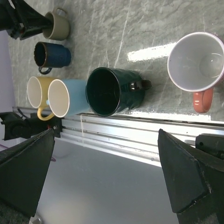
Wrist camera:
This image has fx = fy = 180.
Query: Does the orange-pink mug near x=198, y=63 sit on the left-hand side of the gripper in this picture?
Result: No
